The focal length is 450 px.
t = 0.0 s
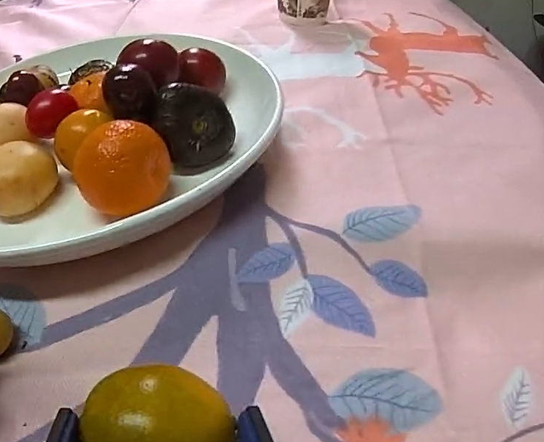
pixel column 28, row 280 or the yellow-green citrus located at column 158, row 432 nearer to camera The yellow-green citrus located at column 158, row 432.
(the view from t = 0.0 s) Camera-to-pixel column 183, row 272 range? 7.7 in, roughly.
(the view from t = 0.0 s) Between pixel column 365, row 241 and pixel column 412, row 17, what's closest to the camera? That's pixel column 365, row 241.
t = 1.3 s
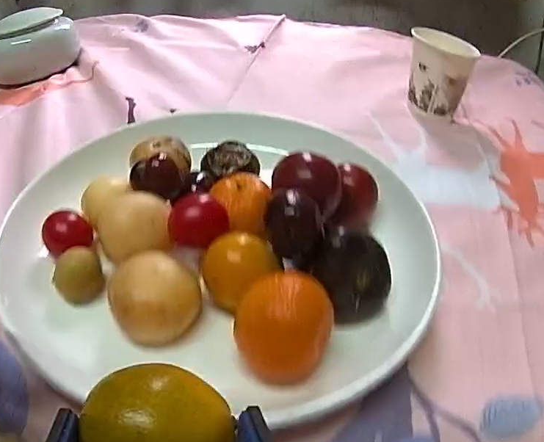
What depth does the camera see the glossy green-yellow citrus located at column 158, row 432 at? It's 3.8 in away.
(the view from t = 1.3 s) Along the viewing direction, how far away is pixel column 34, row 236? 9.9 in.
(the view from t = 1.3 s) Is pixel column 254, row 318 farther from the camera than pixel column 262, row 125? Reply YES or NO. NO.
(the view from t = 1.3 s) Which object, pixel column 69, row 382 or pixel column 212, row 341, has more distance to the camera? It's pixel column 212, row 341.
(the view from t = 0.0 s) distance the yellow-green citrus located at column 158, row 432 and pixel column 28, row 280 ~5.2 in
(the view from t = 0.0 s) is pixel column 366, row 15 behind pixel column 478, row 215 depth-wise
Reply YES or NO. YES.
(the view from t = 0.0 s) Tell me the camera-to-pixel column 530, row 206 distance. I'd say 9.0 in.
